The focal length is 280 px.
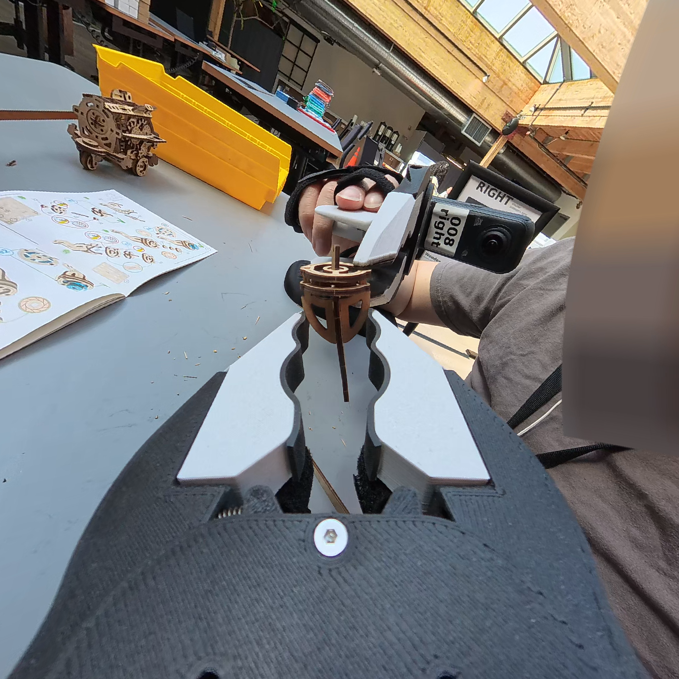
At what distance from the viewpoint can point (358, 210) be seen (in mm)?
183

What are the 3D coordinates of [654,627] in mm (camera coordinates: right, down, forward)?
(199, 182, 180)

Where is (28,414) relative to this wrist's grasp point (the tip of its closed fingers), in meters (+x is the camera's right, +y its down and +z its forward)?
(-0.172, 0.056, 0.005)

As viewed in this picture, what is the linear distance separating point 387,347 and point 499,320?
0.31m

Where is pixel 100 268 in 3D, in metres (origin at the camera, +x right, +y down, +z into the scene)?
(-0.210, -0.062, 0.250)

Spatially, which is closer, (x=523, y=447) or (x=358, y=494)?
(x=523, y=447)

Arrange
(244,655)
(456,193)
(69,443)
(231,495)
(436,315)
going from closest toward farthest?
(244,655) → (231,495) → (69,443) → (436,315) → (456,193)

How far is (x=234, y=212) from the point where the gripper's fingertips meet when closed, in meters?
0.44

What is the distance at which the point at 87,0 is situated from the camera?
1979mm

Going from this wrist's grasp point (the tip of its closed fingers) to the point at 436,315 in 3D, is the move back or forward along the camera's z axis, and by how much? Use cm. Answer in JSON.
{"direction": "forward", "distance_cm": 29.8}

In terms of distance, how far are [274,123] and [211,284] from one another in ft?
5.42

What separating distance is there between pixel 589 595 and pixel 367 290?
110 mm

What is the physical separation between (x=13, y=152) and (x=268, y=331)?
338 millimetres

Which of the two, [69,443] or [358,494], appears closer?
[69,443]

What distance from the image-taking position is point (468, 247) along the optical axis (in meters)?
0.24

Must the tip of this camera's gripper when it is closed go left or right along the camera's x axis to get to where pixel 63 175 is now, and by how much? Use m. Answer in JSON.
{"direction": "left", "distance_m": 0.313}

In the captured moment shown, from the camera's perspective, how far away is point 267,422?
76 millimetres

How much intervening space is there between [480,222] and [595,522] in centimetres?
24.5

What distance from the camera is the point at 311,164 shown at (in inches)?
73.01

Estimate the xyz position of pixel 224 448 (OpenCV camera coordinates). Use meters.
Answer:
(-0.028, 0.027, 0.070)

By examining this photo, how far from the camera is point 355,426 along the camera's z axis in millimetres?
275

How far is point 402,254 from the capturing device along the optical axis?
0.20 metres

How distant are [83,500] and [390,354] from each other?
0.17 metres

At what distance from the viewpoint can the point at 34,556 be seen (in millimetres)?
124

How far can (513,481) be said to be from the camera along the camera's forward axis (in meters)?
0.06

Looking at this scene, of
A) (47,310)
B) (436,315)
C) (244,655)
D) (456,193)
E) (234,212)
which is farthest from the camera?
(456,193)
